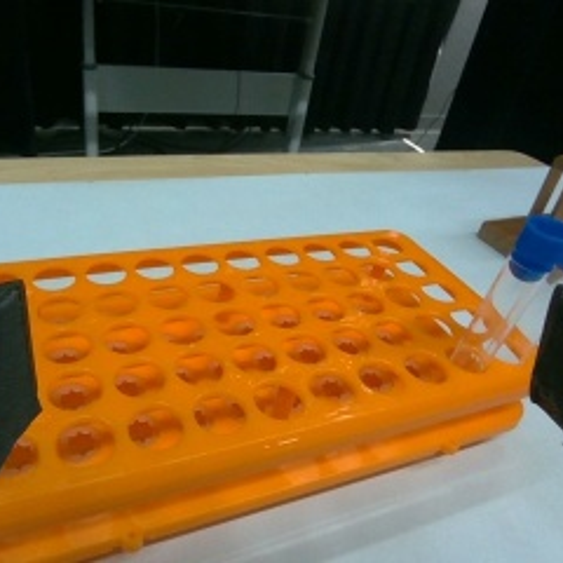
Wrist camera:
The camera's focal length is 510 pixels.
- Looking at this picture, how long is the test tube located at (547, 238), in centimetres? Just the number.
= 7
